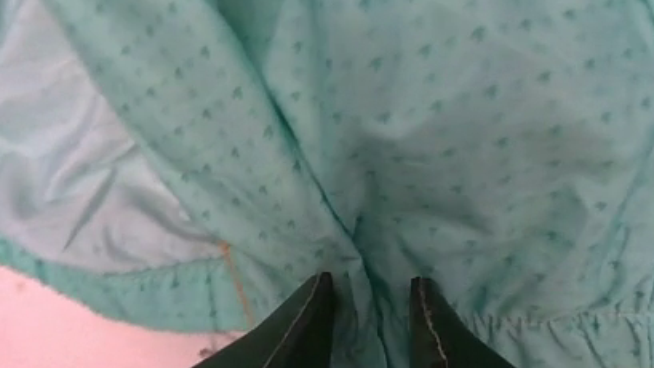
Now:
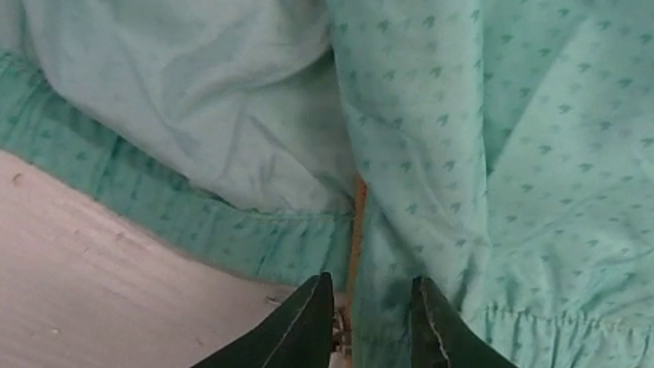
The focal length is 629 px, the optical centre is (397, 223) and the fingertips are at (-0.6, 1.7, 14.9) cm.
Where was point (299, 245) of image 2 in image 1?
[176, 296]
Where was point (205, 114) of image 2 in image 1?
[79, 195]
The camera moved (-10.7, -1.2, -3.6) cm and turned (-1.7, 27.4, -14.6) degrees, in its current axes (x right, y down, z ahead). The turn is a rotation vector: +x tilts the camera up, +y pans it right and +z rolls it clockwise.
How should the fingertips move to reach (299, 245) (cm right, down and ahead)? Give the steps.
Same point in image 1: (176, 296)
Lens distortion: small
With the camera's turn undone = (176, 296) rotated by (1.7, -27.4, 14.6) degrees = (-283, 172)
Disparity in x = -283 - 299 = -582 px
Pixels from centre = -283 - 397 = -680 px
Depth = (focal length * move right - pixels from centre * move ahead) / disparity = (629 * (-10.7) - (-680) * (-3.6)) / (-582) = (-6730.3 - 2448) / (-582) = -9178.3 / (-582) = 15.8 cm
Right of the camera = (x - centre x) * depth / focal length = (299 - 397) * 15.8 / 629 = -2.5 cm
Down from the camera = (y - centre y) * depth / focal length = (245 - 223) * 15.8 / 629 = 0.6 cm
From the fingertips = (right, down, depth) - fingertips = (-2.5, 0.6, 15.8) - (-0.6, 1.7, 14.9) = (-1.9, -1.1, 0.9) cm
Is that point where the fingertips would close? maybe
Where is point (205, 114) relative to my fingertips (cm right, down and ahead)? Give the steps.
Same point in image 1: (79, 195)
Lens distortion: small
With the camera's turn undone = (79, 195) rotated by (1.7, -27.4, 14.6) degrees = (-439, -16)
Disparity in x = -439 - 205 = -644 px
Pixels from centre = -439 - 397 = -836 px
Depth = (focal length * move right - pixels from centre * move ahead) / disparity = (629 * (-10.7) - (-836) * (-3.6)) / (-644) = (-6730.3 - 3009.6) / (-644) = -9739.9 / (-644) = 15.1 cm
Right of the camera = (x - centre x) * depth / focal length = (205 - 397) * 15.1 / 629 = -4.6 cm
Down from the camera = (y - centre y) * depth / focal length = (114 - 223) * 15.1 / 629 = -2.6 cm
From the fingertips = (right, down, depth) - fingertips = (-4.6, -2.6, 15.1) - (-0.6, 1.7, 14.9) = (-4.0, -4.3, 0.2) cm
Is that point where the fingertips would close? no
